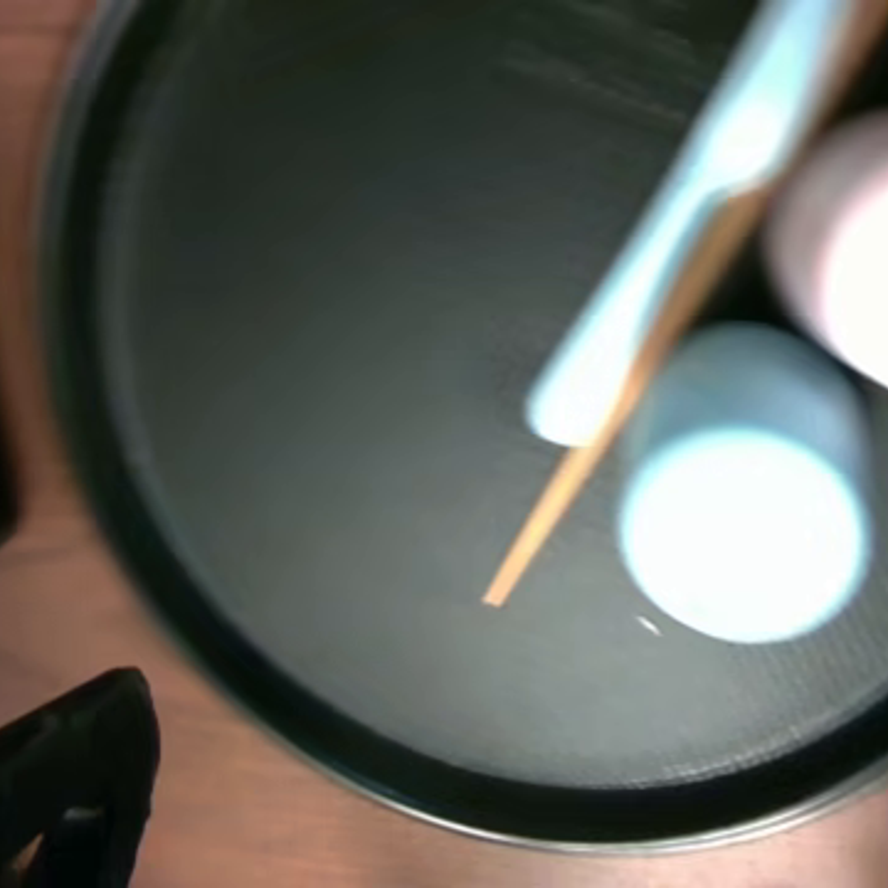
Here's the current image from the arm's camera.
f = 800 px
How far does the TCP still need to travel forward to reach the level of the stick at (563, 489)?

Approx. 18.0 cm.

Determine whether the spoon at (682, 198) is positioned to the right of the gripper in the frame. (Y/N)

Y.

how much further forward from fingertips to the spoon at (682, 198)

Approx. 18.4 cm.

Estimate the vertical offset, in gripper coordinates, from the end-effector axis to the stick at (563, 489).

Down by 6.3 cm.

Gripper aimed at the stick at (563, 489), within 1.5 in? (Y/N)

N.

